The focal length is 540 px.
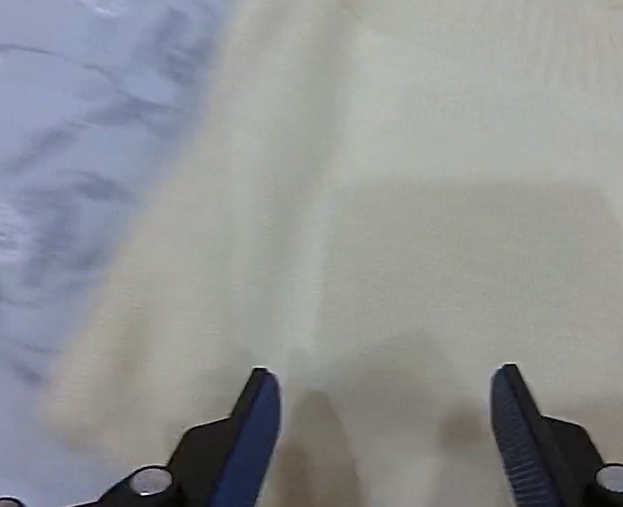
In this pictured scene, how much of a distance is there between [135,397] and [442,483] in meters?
0.104

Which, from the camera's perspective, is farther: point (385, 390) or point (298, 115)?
point (298, 115)

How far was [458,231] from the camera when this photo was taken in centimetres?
18.5

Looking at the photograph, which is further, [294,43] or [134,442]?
[294,43]

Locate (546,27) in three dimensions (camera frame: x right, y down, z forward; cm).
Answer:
(11.3, -11.2, 22.9)

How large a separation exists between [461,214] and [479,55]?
8.3 centimetres

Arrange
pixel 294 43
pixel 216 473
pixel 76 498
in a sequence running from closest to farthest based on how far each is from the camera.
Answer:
1. pixel 216 473
2. pixel 76 498
3. pixel 294 43

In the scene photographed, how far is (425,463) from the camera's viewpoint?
16.1 centimetres

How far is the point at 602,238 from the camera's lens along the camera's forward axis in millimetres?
180

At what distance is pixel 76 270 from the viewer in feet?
0.634

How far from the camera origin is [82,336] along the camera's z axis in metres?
0.180

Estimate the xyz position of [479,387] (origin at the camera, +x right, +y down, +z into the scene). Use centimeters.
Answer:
(5.4, 4.4, 16.6)

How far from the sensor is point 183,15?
247 millimetres

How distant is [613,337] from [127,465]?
173 mm

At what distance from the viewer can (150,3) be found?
253 millimetres

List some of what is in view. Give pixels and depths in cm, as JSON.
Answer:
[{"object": "pale blue butterfly sheet", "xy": [37, 65], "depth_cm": 23.8}, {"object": "cream knit sweater", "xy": [515, 196], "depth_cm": 18.9}]

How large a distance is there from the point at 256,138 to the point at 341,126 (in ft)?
0.109

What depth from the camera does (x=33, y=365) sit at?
17.8 cm
